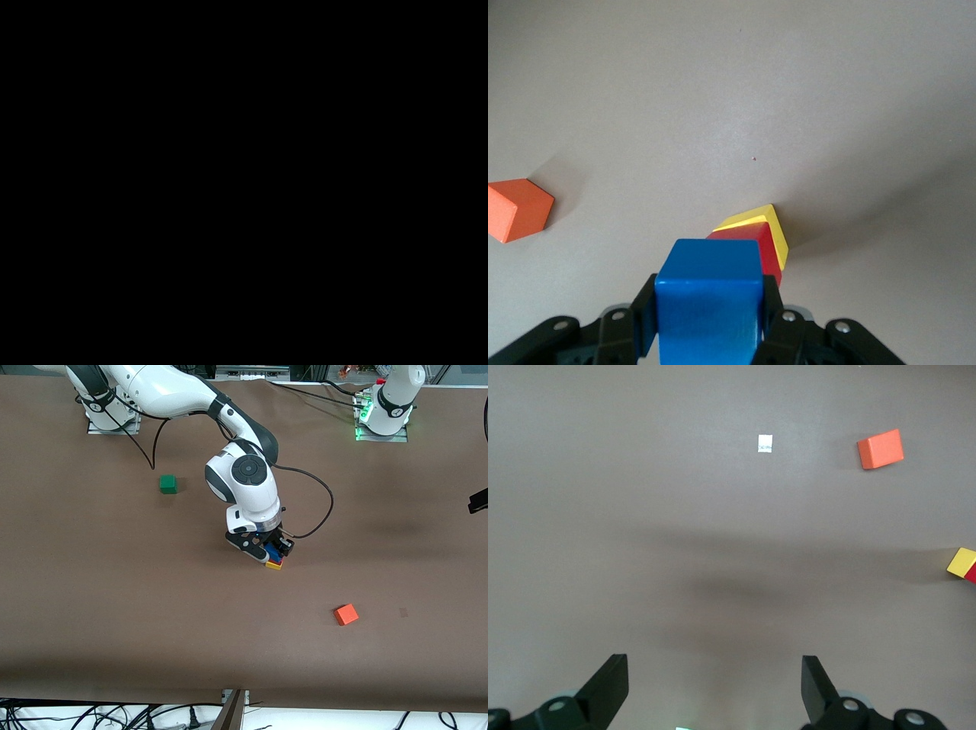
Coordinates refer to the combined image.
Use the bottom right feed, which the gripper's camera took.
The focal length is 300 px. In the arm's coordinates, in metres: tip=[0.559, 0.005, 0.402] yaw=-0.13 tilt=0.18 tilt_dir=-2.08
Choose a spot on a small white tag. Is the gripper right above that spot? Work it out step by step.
Small white tag: pixel (766, 442)
Spot straight below the gripper: (743, 528)
Error right in the picture ≈ 0.041 m
Error up in the picture ≈ 0.156 m
Picture right, in the arm's axes = (cos(yaw), sin(yaw)) = (cos(-0.13), sin(-0.13)) = (0.992, -0.130)
Picture up, in the arm's axes = (-sin(yaw), cos(yaw)) = (0.130, 0.992)
Move = error right * picture right + error up * picture up = 0.041 * (0.992, -0.130) + 0.156 * (0.130, 0.992) = (0.061, 0.149) m
New position = tip + move = (0.559, 0.005) + (0.061, 0.149) = (0.620, 0.154) m
Length of the move = sqrt(0.061^2 + 0.149^2) = 0.161 m
Lined up (within 0.02 m)? 0.161 >= 0.02, so no
